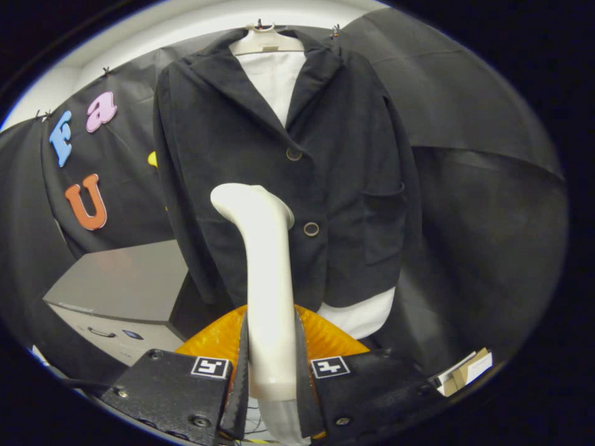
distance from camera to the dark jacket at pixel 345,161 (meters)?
About 0.283 meters from the camera.
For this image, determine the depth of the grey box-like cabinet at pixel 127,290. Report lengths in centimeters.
Roughly 26.3 centimeters from the viewpoint.
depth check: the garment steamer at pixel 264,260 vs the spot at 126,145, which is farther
The spot at 126,145, by depth.
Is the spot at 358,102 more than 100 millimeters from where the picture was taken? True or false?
True.
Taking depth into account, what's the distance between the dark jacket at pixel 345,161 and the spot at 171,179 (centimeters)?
Just about 27.2 centimeters.
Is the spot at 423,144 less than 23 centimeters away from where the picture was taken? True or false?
False.
